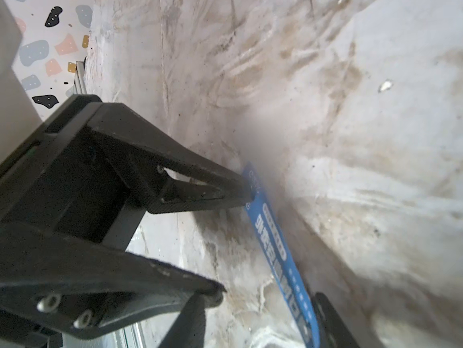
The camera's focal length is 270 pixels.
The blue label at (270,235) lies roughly 30 millimetres from the fingertips.
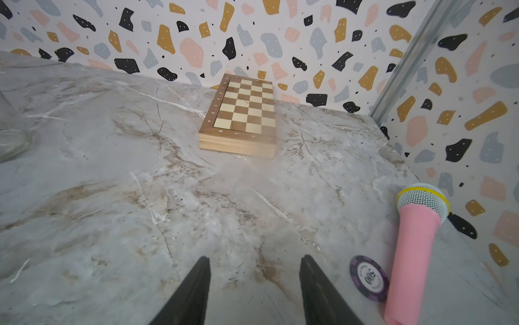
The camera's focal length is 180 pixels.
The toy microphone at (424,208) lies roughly 237 millimetres from the fingertips.
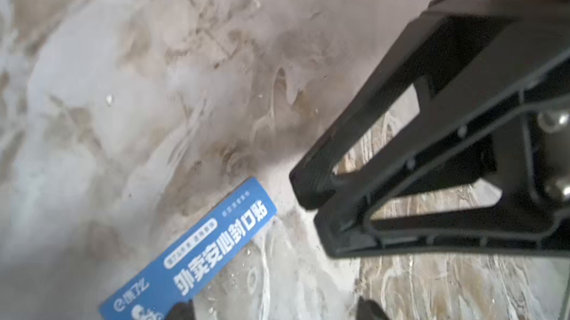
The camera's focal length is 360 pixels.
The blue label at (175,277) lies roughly 55 millimetres from the fingertips.
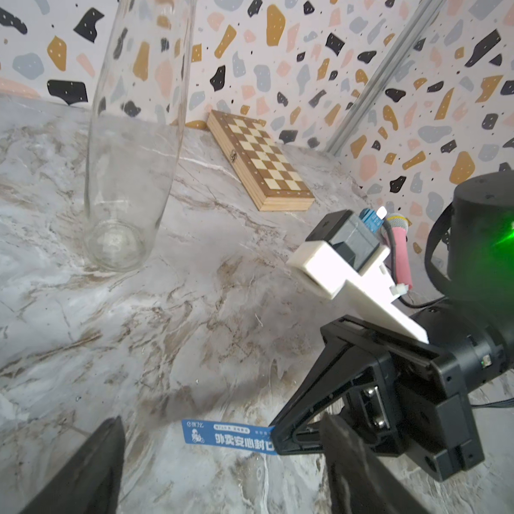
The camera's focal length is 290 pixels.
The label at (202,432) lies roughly 127 millimetres from the fingertips.
